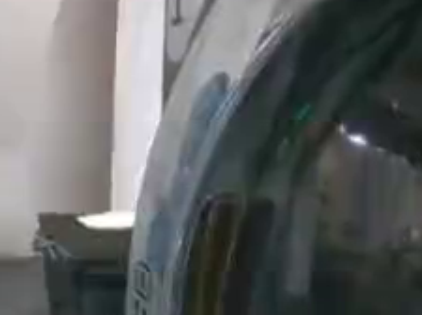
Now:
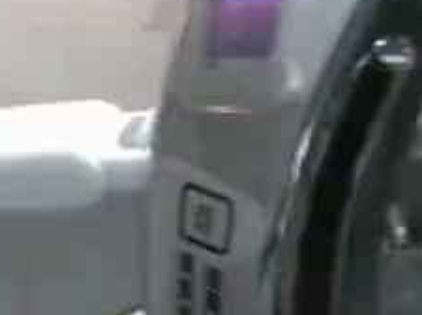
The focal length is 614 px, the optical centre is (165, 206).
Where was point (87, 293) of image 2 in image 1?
out of view
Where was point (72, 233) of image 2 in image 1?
out of view
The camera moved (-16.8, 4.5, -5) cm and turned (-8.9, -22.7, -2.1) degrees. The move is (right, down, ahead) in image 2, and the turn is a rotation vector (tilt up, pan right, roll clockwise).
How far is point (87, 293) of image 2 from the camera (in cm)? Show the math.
Match in image 1: out of view, so can't triangulate
Depth by eye ≈ 162.1 cm
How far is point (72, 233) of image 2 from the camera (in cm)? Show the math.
Match in image 1: out of view, so can't triangulate
Depth by eye ≈ 214.2 cm
